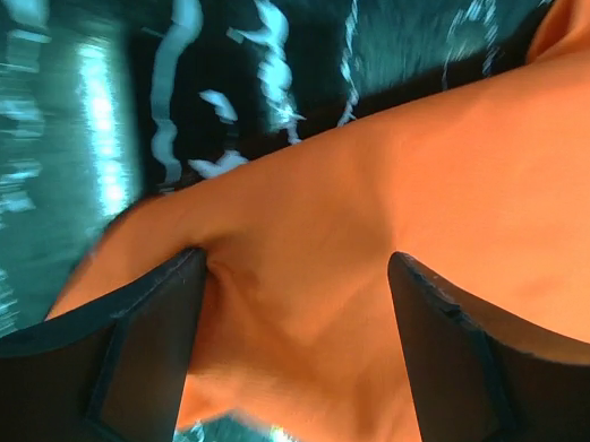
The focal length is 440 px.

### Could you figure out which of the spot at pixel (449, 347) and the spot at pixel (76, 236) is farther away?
spot at pixel (76, 236)

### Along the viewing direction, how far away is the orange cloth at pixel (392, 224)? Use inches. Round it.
6

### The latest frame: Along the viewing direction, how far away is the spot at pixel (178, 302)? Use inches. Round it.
5

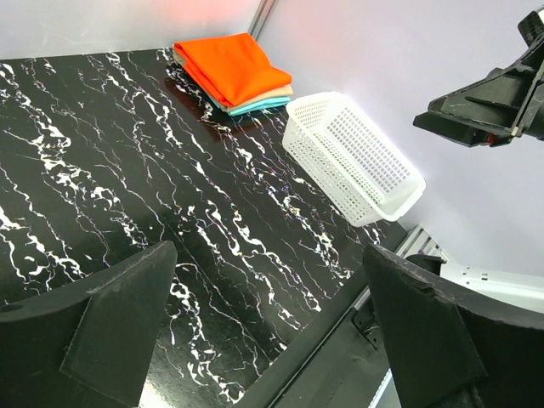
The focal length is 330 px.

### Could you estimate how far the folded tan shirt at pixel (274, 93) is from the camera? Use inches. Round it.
33

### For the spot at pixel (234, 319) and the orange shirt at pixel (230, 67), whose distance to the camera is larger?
orange shirt at pixel (230, 67)

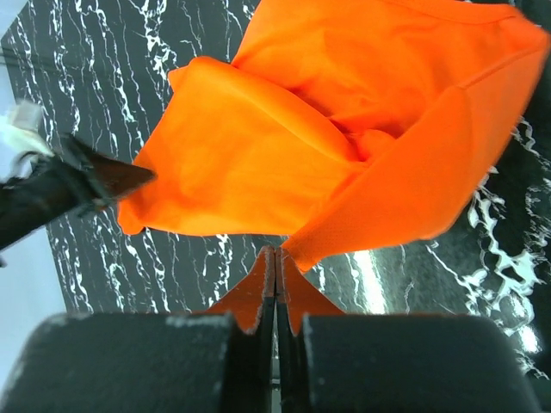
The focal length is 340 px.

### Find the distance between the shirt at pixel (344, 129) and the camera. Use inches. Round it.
13

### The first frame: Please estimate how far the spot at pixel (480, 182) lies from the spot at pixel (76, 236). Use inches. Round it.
5

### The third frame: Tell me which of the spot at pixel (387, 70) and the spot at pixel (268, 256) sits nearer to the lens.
spot at pixel (268, 256)

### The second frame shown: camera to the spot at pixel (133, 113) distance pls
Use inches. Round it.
26

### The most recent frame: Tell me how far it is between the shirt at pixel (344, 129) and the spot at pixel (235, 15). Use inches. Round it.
8

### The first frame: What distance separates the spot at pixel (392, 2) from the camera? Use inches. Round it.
5

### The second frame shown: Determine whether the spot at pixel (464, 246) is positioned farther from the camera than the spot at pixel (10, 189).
Yes.

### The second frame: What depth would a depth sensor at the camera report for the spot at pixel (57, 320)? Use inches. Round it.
3

